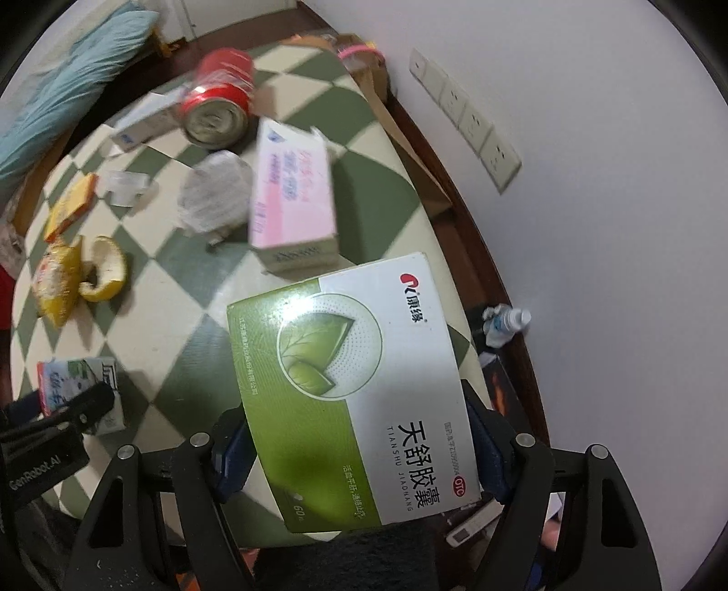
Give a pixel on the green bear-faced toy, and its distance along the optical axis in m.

green bear-faced toy not found

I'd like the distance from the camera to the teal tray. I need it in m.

not in the image

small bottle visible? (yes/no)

yes

